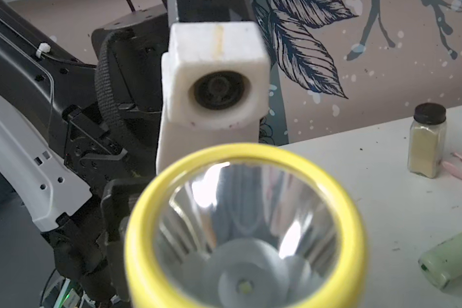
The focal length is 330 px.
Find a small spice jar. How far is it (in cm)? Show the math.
Location: (428, 127)
Edge pixels: (422, 175), (431, 103)
Apparent size = √((431 - 422)² + (175 - 103)²) = 73 px
Actual size ≈ 11.0 cm
Depth = focal length × actual size / apparent size = 330 × 11.0 / 73 = 49.7 cm
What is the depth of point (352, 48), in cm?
67.4
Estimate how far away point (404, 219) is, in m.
0.477
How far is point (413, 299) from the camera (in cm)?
38.3
